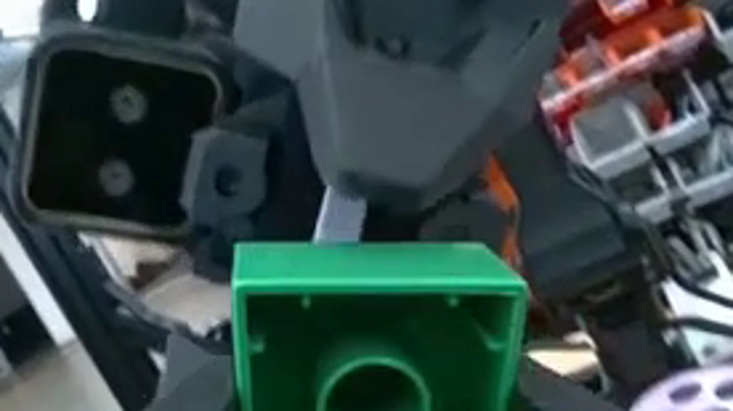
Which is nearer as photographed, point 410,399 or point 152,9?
point 410,399

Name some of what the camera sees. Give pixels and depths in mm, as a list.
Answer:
- green brick (375, 399): 109 mm

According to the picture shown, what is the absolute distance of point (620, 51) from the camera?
83.13 inches

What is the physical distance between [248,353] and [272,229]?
101 mm

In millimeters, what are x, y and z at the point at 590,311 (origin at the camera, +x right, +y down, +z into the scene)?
(154, 75, 614)

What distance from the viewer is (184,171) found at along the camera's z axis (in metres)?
0.210

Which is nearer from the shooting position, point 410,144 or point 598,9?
point 410,144

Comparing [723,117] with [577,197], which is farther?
[723,117]

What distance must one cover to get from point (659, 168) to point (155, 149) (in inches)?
80.51

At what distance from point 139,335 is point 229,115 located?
50.0cm

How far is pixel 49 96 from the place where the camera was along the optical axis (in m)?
0.195

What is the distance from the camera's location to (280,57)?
0.523 ft

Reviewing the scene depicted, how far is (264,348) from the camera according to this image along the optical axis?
0.341 ft

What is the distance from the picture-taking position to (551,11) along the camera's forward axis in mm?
164

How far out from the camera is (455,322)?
0.108m

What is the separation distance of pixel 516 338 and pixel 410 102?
4.9cm

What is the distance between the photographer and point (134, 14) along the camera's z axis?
0.211 meters

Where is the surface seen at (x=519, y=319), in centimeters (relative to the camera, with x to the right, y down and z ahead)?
(1.7, 1.3, 10.1)
